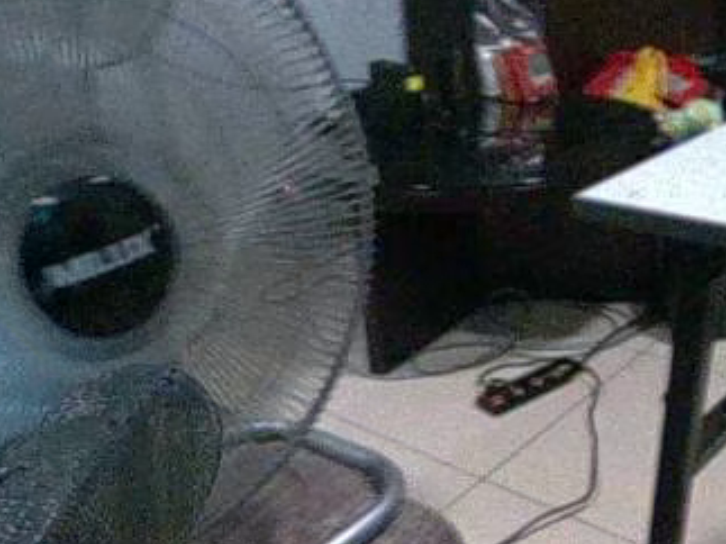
### Estimate the camera's range to point (x=652, y=221). Give it in cm.
From the look of it, point (x=652, y=221) is 67.0 centimetres from the camera.

### Could you figure out which of point (x=174, y=522) and point (x=282, y=174) is farther away?
Of point (x=174, y=522) and point (x=282, y=174), the one with the larger depth is point (x=282, y=174).

### In this photo, does point (x=428, y=515) lie less than 39 centimetres from the point the shot was taken from?
no

### closer one? point (x=39, y=437) / point (x=239, y=106)
Of point (x=39, y=437) and point (x=239, y=106), the one in front from the camera's view is point (x=39, y=437).

